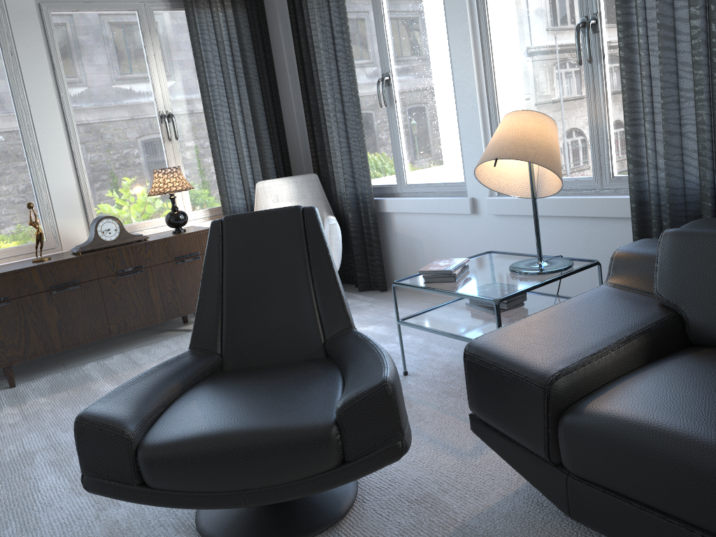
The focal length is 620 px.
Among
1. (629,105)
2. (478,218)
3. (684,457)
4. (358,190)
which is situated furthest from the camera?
(358,190)

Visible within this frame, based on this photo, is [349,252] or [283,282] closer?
[283,282]

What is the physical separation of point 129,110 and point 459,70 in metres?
2.12

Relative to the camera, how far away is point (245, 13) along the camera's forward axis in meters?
4.22

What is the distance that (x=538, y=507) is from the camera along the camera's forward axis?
162 centimetres

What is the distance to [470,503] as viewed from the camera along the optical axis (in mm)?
1678

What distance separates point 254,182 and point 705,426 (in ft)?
11.5

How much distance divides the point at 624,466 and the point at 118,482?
118 centimetres

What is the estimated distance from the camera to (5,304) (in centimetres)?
316

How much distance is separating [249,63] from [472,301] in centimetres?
249

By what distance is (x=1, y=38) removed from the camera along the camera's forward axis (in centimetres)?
351

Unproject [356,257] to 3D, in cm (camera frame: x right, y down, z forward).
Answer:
(-1, 9, 412)

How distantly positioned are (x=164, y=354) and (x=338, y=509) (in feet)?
6.62

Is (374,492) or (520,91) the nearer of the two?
(374,492)

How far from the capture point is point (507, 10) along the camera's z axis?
2961 millimetres

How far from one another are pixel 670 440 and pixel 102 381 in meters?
2.73

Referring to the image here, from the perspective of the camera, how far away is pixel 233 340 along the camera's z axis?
2012 millimetres

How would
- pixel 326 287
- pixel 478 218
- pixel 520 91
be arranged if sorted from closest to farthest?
1. pixel 326 287
2. pixel 520 91
3. pixel 478 218

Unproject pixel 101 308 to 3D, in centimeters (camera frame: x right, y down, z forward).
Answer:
(-142, 36, 343)

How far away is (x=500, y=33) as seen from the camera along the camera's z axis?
303cm

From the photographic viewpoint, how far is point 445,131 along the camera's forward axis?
3489 mm

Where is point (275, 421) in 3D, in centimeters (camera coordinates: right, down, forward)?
(-20, 44, 151)

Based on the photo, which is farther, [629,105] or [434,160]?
[434,160]
